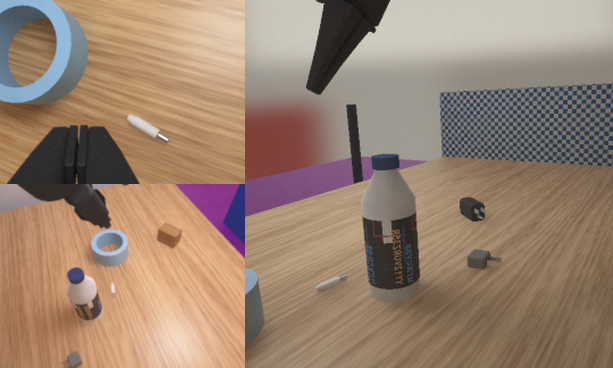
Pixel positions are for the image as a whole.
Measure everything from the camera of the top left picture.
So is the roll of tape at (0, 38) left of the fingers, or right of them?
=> left
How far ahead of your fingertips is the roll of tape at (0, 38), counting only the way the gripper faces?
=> 25.7 cm
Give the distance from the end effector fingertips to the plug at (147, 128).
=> 22.0 cm
